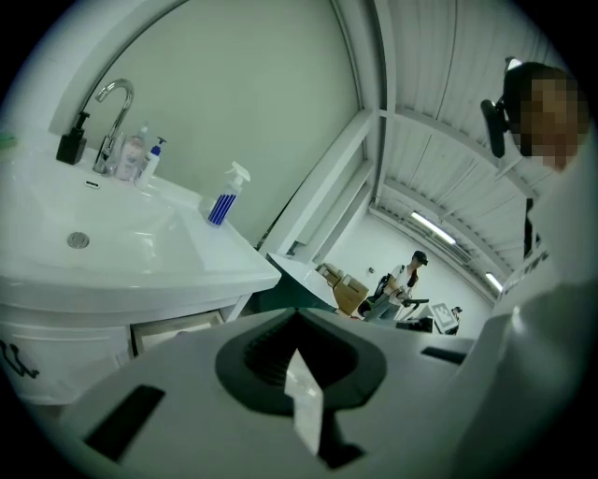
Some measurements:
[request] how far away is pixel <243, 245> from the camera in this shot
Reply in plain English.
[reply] Pixel <243, 245> sits 48 centimeters from the camera.
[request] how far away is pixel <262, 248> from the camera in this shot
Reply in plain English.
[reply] Pixel <262, 248> sits 145 centimeters from the camera.
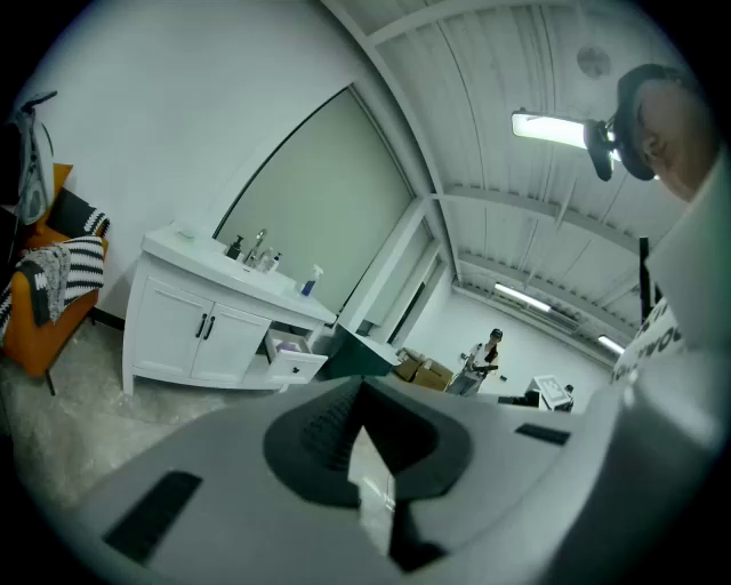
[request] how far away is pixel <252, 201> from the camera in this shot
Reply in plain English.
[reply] Pixel <252, 201> sits 104 centimeters from the camera.
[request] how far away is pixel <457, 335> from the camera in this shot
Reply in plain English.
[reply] Pixel <457, 335> sits 397 centimeters from the camera.
